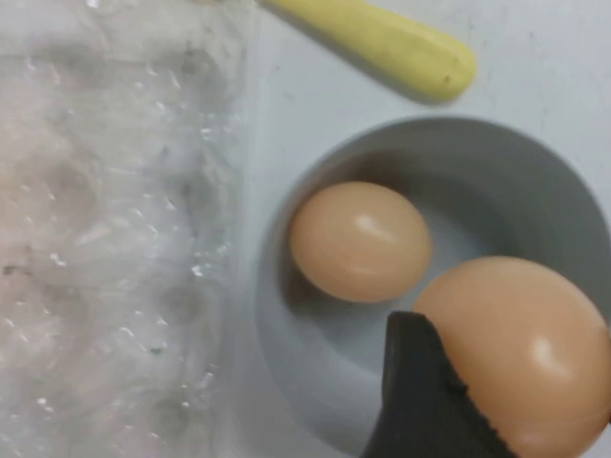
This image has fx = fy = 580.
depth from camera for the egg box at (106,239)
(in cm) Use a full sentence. Relative to the camera, the egg box at (106,239) sits at a depth of 23.0 cm.
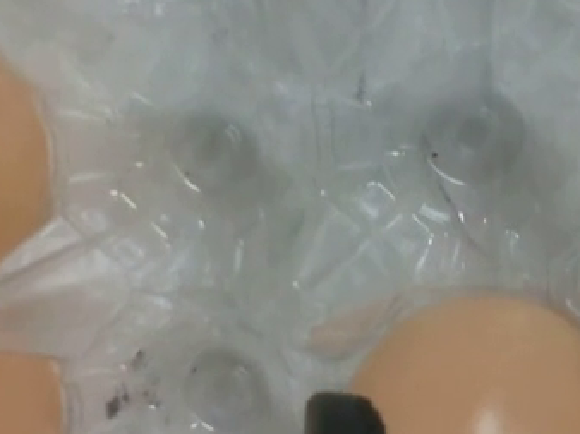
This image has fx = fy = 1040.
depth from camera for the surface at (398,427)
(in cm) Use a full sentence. Relative to the camera, the surface at (398,427) sits at a depth of 15.5 cm.
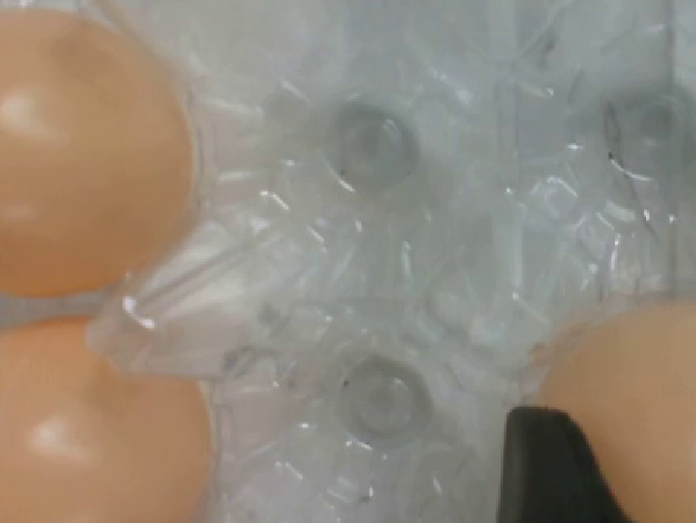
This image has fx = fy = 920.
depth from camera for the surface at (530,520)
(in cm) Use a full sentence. Relative to the camera, the surface at (530,520) sits at a depth of 8.4 cm.
